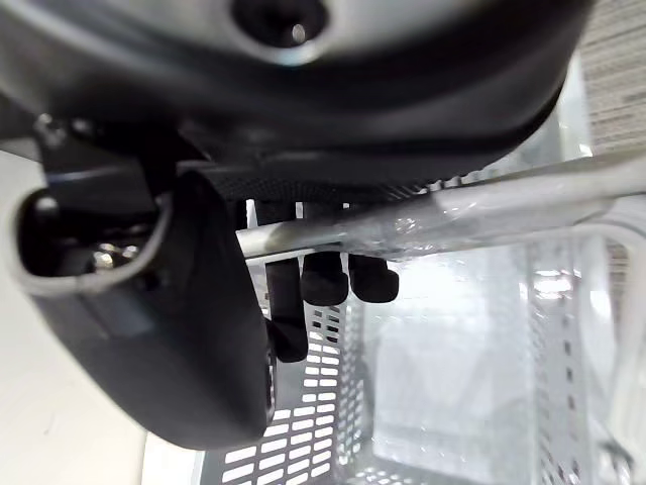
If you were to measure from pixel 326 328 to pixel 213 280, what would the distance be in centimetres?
29.2

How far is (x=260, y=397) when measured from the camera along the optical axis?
0.093m

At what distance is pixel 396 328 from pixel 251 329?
321mm

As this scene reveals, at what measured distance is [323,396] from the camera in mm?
359

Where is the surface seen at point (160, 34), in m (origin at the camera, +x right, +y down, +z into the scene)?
(-0.021, -0.027, 0.038)

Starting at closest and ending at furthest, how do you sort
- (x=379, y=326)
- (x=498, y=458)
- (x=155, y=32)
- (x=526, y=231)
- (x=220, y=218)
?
(x=155, y=32) → (x=220, y=218) → (x=526, y=231) → (x=498, y=458) → (x=379, y=326)

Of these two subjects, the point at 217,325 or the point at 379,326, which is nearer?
the point at 217,325

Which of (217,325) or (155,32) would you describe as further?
(217,325)

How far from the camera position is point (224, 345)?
2.82 inches

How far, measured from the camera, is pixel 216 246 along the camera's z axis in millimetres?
66

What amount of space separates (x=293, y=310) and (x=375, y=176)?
9.3 cm

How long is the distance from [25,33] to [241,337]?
67 mm

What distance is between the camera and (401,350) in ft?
1.209

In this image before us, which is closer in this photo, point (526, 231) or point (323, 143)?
point (323, 143)

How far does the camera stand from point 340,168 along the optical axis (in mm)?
61

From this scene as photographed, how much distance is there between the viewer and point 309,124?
0.051 m

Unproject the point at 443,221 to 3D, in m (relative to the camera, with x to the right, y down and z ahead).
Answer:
(0.034, -0.007, 0.090)

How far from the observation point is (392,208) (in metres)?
0.095

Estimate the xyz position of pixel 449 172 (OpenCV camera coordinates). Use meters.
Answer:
(0.026, -0.016, 0.066)

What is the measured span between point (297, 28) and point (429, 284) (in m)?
0.354

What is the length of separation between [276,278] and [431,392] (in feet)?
0.969

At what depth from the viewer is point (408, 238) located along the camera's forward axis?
0.096 m

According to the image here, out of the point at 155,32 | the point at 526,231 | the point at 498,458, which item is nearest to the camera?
the point at 155,32
